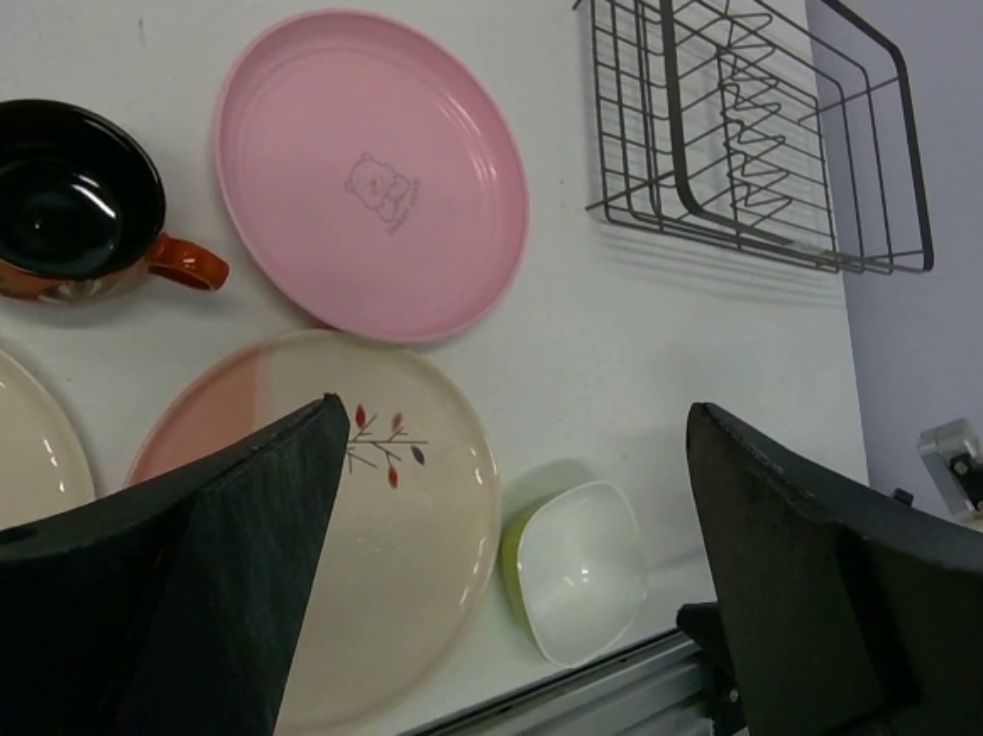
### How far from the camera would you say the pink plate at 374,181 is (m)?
0.41m.

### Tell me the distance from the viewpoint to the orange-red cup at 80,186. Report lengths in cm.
29cm.

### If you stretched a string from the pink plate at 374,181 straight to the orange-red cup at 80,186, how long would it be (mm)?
158mm.

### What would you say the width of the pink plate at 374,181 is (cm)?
20cm.

